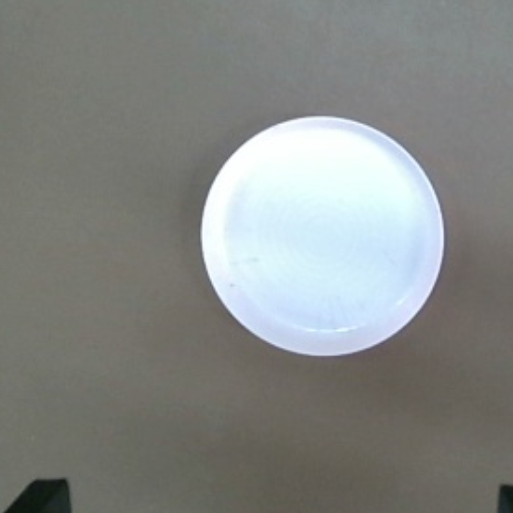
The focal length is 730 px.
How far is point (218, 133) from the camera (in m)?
0.562
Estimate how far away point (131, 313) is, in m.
0.593
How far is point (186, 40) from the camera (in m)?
0.552
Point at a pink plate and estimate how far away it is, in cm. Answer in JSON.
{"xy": [324, 236], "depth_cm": 56.2}
